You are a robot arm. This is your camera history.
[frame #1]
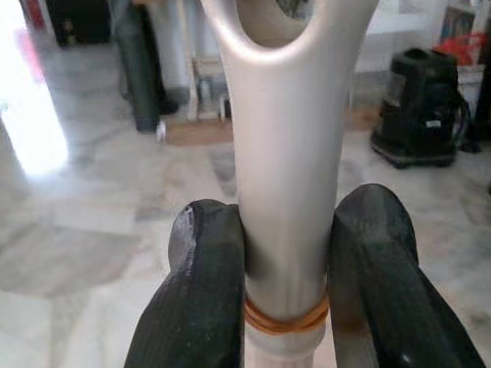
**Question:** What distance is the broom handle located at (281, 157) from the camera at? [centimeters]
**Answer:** ~7.8cm

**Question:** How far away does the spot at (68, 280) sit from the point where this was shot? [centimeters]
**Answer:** ~120.8cm

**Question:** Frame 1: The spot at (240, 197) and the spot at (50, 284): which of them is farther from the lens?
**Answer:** the spot at (50, 284)

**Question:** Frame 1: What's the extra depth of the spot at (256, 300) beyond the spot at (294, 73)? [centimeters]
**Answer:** ~2.8cm

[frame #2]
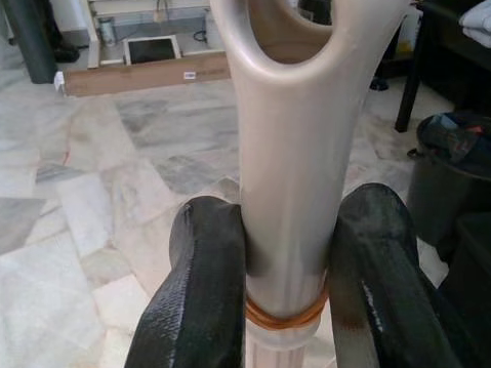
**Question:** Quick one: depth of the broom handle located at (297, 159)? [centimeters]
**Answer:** ~7.1cm

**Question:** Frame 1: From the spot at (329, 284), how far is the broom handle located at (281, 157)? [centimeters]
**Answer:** ~3.9cm

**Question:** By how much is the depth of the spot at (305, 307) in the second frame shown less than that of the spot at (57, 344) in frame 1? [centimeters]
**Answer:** 91.4cm

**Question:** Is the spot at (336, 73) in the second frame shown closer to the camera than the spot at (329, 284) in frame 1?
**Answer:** yes

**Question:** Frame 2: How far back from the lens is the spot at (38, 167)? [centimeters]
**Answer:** ~140.3cm

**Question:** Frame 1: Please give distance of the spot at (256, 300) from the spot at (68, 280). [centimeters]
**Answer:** ~125.1cm

